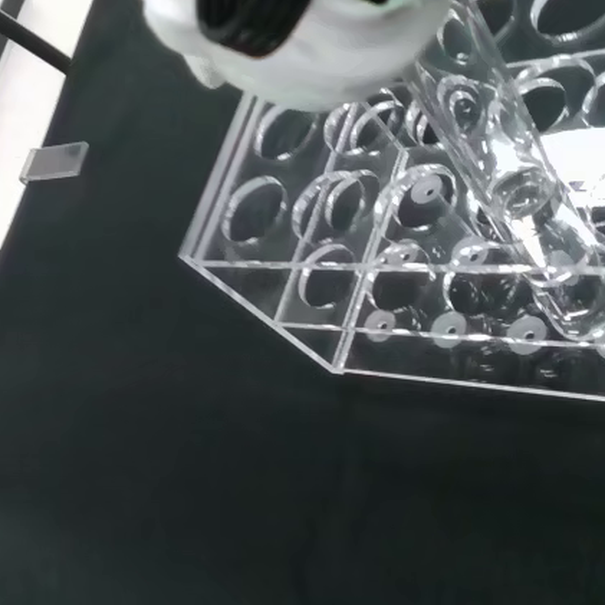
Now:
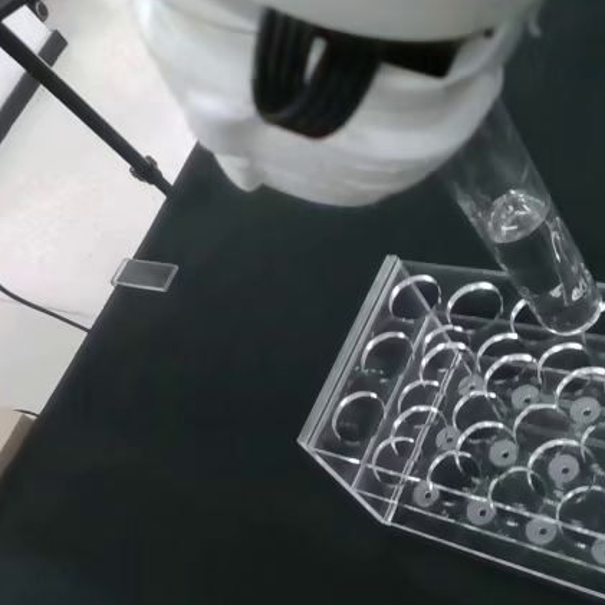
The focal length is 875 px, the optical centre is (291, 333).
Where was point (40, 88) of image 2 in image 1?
[9, 43]
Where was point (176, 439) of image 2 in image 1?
[102, 333]
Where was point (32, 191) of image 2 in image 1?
[17, 153]
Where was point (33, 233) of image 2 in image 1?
hidden
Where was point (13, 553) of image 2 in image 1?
out of view
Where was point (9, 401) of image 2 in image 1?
hidden
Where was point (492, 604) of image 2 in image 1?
[480, 441]
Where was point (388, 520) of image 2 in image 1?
[340, 367]
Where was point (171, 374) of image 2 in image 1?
[91, 262]
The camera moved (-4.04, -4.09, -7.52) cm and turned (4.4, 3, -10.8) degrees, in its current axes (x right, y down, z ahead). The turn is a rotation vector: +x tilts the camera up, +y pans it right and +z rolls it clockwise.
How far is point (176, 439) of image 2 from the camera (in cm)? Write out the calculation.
Same point in image 1: (102, 333)
Lens distortion: small
With the camera's turn undone = (102, 333) rotated by (-4.4, -3, 10.8) degrees = (50, 360)
Disparity in x = 50 - 176 = -126 px
Pixels from centre = 50 - 291 = -241 px
Depth = (focal length × move right - pixels from centre × move ahead) / disparity = (875 × (-4.04) - (-241) × (-7.52)) / (-126) = (-3535 - 1812.32) / (-126) = -5347.32 / (-126) = 42.4 cm
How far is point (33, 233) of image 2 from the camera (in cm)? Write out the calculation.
Same point in image 1: hidden, so can't triangulate
Depth ≈ 192.1 cm
